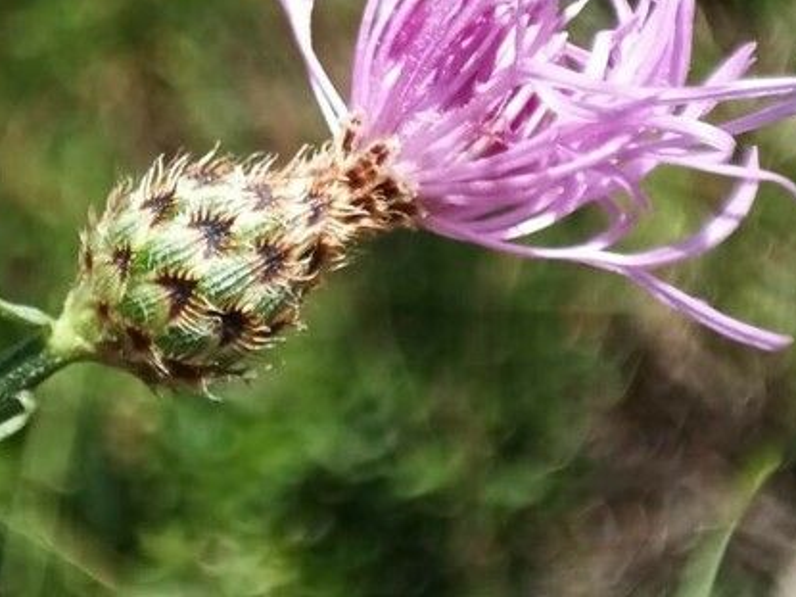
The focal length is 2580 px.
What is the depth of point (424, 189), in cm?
9.6
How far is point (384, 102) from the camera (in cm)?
9.7
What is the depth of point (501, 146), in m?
0.10
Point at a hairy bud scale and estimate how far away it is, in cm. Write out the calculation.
Location: (223, 256)
Edge pixels: (81, 329), (388, 167)
Size in pixels = √((388 − 81)² + (329 − 167)²) = 347 px
Physical size ≈ 1.3 cm
Distance from the camera = focal length × physical size ÷ size in pixels = 2580 × 1.3 ÷ 347 = 9.7 cm
